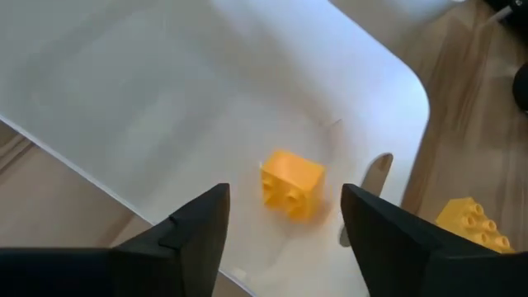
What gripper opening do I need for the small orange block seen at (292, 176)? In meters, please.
That'd be about 0.042 m.
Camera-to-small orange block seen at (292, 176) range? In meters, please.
Around 0.156 m.
